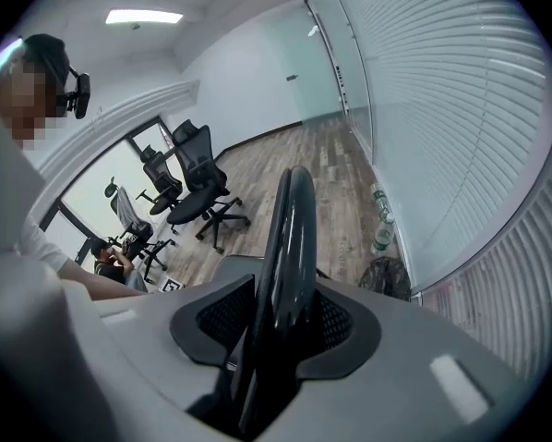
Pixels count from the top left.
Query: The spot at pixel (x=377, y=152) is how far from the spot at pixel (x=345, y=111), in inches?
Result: 83.0 in.
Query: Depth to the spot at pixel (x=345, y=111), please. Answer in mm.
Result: 2117 mm.
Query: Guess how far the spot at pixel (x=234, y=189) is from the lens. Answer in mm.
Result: 1882 mm.
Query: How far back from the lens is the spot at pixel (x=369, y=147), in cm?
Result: 106.6 cm.
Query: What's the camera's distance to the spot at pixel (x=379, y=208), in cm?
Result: 84.7 cm.
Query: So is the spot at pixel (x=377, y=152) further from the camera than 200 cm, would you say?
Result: No.
